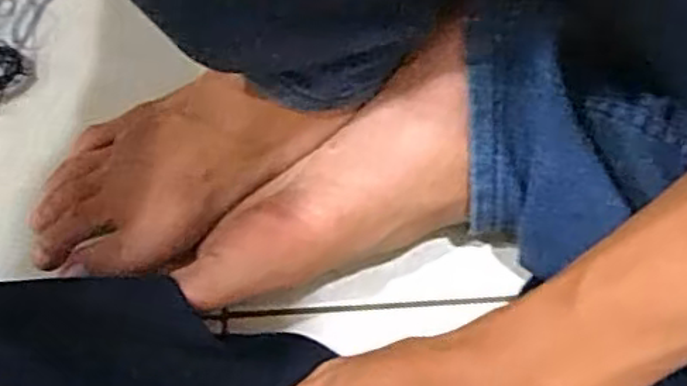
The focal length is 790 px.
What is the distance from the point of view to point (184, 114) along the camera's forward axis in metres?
0.387

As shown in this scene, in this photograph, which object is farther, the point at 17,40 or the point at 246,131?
the point at 17,40

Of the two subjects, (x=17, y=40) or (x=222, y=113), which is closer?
(x=222, y=113)

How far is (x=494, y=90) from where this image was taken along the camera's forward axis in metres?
0.369

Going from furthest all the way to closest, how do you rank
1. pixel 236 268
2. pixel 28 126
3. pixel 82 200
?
pixel 28 126, pixel 82 200, pixel 236 268

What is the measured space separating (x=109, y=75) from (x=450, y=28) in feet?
0.665

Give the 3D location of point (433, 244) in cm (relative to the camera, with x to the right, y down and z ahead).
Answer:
(4.4, 2.6, 40.9)

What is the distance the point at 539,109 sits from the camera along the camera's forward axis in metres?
0.359

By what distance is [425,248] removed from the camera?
1.342 feet

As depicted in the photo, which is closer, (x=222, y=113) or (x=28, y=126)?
(x=222, y=113)

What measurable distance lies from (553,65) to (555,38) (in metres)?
0.012

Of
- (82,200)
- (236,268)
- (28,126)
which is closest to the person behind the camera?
(236,268)

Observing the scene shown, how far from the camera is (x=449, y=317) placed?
385 millimetres

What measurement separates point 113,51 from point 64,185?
0.112 metres

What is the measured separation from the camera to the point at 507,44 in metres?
0.367

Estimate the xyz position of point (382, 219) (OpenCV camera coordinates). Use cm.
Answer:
(1.7, 1.2, 37.3)

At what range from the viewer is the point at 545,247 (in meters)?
0.374

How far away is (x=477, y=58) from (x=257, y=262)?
0.138m

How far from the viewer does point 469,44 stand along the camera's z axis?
1.231 ft

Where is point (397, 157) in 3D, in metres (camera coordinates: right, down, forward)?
(0.023, -0.016, 0.368)

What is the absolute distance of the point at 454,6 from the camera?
377 millimetres

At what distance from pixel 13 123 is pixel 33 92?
24mm

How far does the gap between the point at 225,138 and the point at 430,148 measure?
0.315 ft
